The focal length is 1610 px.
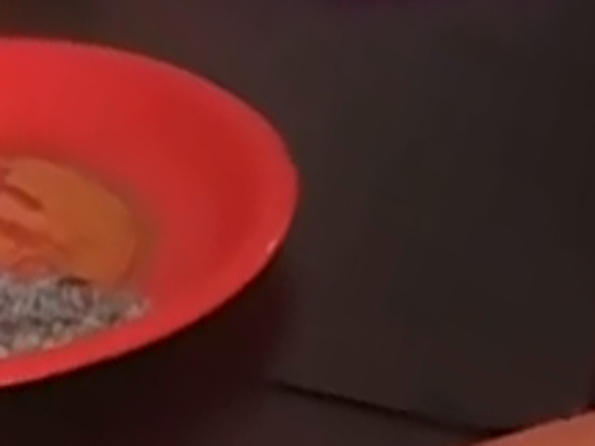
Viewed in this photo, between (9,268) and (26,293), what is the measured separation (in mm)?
26

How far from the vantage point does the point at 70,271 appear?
0.547m

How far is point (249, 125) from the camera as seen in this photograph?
58.0 cm

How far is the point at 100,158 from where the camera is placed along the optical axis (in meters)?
0.603

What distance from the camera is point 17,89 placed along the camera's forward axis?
619mm

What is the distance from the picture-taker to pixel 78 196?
1.925ft

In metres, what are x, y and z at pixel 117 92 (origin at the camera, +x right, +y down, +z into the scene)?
(-0.068, -0.050, 0.611)

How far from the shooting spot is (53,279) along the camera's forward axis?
1.762 ft

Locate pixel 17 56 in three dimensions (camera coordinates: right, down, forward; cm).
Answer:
(-10.7, -6.4, 62.0)

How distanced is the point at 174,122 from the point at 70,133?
45 mm

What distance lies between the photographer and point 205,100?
0.596 meters

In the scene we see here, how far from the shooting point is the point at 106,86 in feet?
2.012

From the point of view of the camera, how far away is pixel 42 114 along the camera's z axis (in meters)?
0.616

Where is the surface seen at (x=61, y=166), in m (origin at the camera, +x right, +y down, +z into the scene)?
(-0.088, -0.021, 0.602)
